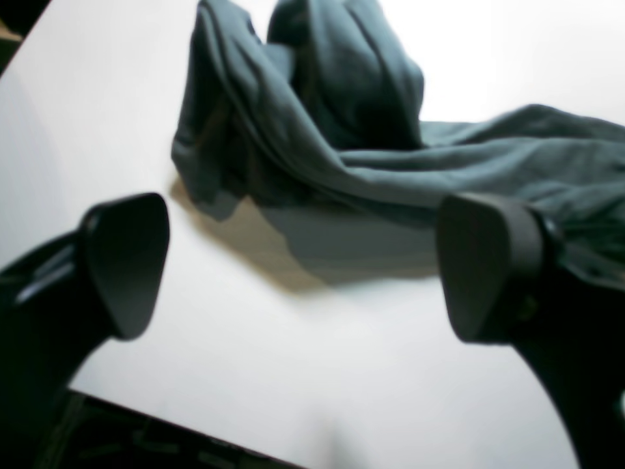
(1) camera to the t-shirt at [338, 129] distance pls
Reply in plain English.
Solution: The camera depth at the t-shirt at [338, 129] is 21.4 cm.
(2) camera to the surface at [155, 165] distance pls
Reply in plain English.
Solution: The camera depth at the surface at [155, 165] is 25.1 cm.
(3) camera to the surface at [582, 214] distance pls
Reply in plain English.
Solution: The camera depth at the surface at [582, 214] is 19.0 cm.
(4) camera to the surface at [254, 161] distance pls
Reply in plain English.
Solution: The camera depth at the surface at [254, 161] is 21.9 cm.
